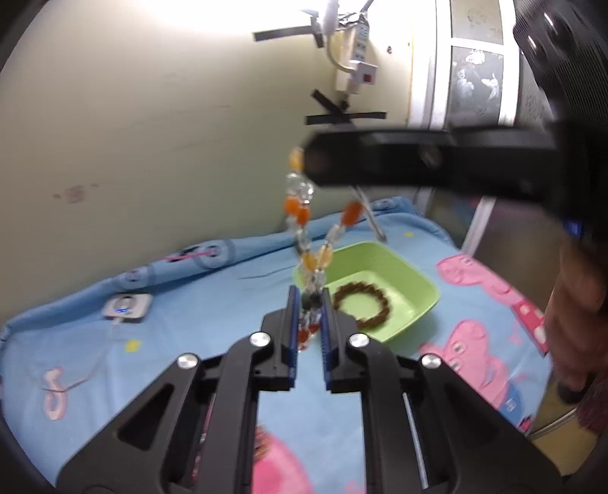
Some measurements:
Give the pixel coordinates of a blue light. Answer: (127, 307)
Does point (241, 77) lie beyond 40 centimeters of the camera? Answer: No
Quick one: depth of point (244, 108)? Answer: ~32.0 centimeters
